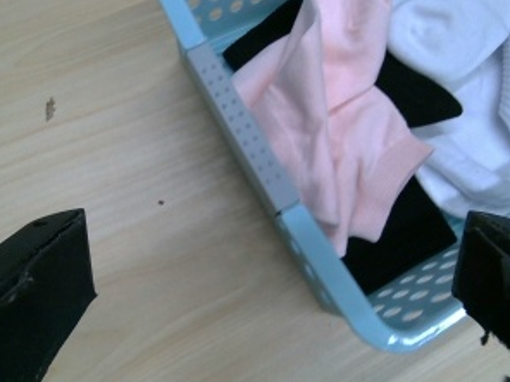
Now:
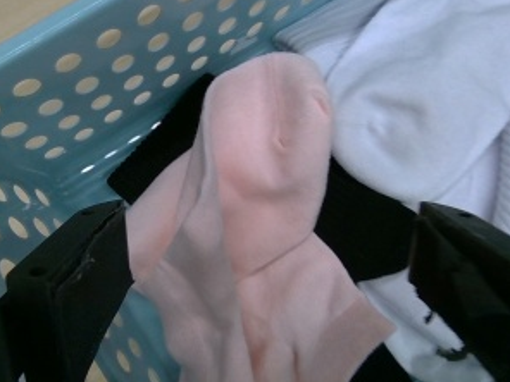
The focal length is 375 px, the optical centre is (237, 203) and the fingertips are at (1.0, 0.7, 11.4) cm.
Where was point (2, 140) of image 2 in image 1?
out of view
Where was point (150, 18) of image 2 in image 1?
out of view
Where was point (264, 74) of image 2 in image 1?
out of view
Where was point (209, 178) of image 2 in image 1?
[308, 34]
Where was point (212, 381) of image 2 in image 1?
[302, 169]
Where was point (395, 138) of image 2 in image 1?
[430, 37]
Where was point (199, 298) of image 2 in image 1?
[294, 116]
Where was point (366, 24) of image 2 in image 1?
out of view
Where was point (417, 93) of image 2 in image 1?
[446, 7]
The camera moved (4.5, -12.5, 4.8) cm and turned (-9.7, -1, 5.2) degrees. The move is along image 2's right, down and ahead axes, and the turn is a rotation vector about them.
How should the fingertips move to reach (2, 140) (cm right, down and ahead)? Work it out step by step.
In image 1: out of view, so can't triangulate
Depth by eye ~ 13.2 cm
Right of the camera = (x - centre x) * depth / focal length = (2 - 237) * 13.2 / 375 = -8.3 cm
Down from the camera = (y - centre y) * depth / focal length = (140 - 203) * 13.2 / 375 = -2.2 cm
Offset = (right, down, depth) - fingertips = (-8.3, -2.2, 13.2) - (1.0, 0.7, 11.4) = (-9.3, -2.9, 1.8) cm
If I closed now, would that point be between the fingertips? no
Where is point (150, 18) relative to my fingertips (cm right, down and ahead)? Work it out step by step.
In image 1: out of view, so can't triangulate
Depth by eye ~ 12.3 cm
Right of the camera = (x - centre x) * depth / focal length = (150 - 237) * 12.3 / 375 = -2.9 cm
Down from the camera = (y - centre y) * depth / focal length = (18 - 203) * 12.3 / 375 = -6.1 cm
Offset = (right, down, depth) - fingertips = (-2.9, -6.1, 12.3) - (1.0, 0.7, 11.4) = (-3.9, -6.8, 0.9) cm
If I closed now, would that point be between the fingertips? no
